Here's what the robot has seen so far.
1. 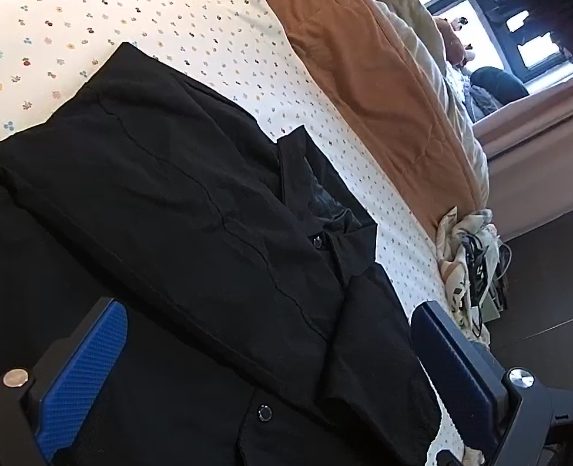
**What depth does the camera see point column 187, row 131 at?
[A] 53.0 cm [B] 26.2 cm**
B

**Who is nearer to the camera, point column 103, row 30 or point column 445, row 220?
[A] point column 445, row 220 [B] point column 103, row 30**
B

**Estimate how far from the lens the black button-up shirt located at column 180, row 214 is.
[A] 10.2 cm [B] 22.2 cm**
B

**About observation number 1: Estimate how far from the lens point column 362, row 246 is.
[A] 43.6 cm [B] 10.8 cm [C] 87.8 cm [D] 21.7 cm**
A

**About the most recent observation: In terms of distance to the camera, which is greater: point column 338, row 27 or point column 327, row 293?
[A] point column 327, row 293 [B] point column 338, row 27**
B

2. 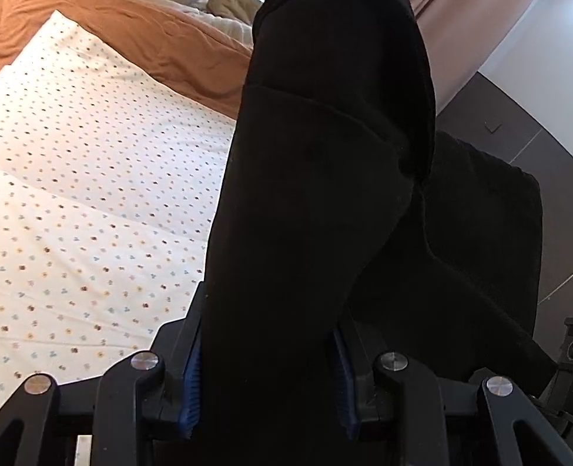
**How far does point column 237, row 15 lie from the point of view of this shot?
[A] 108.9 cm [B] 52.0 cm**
A

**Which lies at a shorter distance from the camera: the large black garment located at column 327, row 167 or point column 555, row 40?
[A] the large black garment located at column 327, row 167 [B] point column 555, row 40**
A

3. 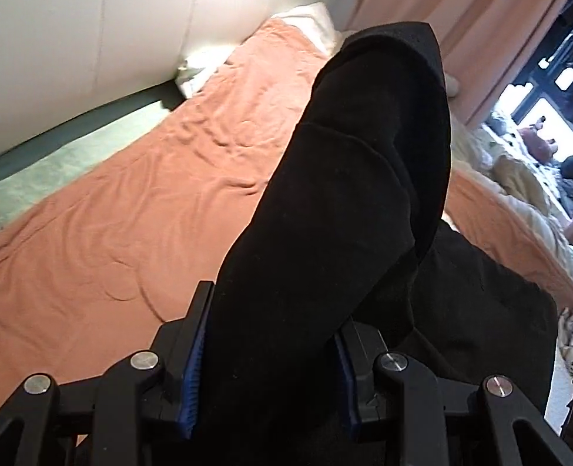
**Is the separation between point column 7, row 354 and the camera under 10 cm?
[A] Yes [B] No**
B

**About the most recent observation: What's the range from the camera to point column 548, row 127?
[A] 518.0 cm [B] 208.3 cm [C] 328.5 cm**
B

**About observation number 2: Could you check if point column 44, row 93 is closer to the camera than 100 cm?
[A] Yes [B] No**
A

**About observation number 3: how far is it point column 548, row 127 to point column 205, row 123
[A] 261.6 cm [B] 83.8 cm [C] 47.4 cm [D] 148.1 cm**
A

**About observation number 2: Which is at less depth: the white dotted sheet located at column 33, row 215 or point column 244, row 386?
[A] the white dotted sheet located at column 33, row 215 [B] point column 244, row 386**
B

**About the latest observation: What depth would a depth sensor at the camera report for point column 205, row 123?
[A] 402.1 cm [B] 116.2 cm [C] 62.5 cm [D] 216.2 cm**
C

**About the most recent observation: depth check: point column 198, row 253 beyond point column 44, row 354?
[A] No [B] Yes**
B

